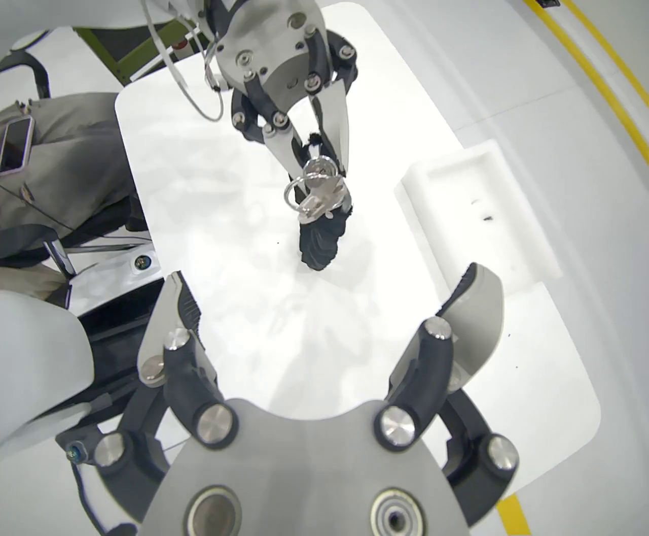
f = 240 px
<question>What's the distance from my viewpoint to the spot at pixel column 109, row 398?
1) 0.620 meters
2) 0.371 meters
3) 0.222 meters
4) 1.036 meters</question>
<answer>1)</answer>
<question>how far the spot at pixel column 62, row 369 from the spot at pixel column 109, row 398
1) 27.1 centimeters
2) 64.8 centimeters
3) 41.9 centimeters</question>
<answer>3)</answer>
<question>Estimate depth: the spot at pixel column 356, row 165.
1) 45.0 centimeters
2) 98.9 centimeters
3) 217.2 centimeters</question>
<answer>1)</answer>
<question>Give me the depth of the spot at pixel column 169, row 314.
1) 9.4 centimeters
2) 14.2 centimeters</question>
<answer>1)</answer>
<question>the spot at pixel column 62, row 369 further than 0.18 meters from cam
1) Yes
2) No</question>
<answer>1)</answer>
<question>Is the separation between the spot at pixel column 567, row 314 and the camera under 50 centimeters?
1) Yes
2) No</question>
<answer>2)</answer>
